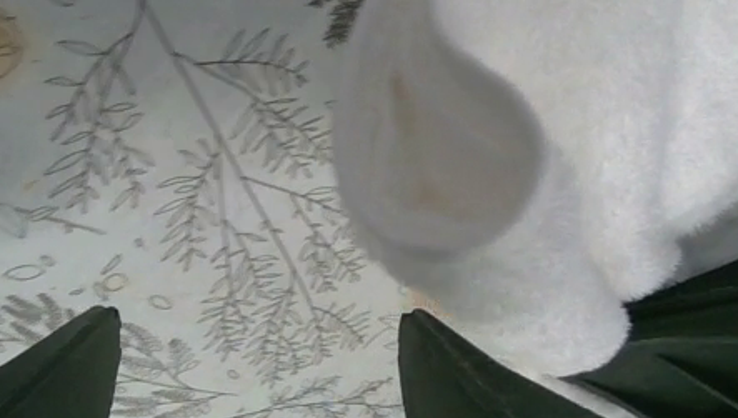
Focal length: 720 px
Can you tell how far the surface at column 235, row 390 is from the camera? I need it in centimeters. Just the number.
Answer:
23.4
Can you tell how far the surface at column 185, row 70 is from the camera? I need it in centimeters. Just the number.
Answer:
15.2
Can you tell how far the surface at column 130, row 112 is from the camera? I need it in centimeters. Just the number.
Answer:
15.1
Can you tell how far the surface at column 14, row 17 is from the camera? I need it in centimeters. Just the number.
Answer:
12.7
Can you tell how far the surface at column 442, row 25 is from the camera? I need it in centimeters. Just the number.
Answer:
13.8
